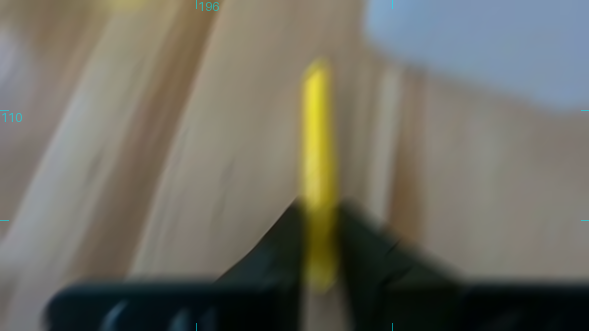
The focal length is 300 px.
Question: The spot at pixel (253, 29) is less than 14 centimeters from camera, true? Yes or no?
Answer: Yes

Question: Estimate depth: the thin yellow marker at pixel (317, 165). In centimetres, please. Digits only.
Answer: 9.4

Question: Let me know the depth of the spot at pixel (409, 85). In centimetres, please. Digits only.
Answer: 10.2

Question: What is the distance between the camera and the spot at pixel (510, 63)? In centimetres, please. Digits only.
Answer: 10.6

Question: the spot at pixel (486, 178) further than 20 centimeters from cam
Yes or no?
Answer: No

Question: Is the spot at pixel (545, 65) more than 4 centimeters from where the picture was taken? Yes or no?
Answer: Yes

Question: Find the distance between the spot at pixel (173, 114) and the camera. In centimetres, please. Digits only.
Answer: 9.5

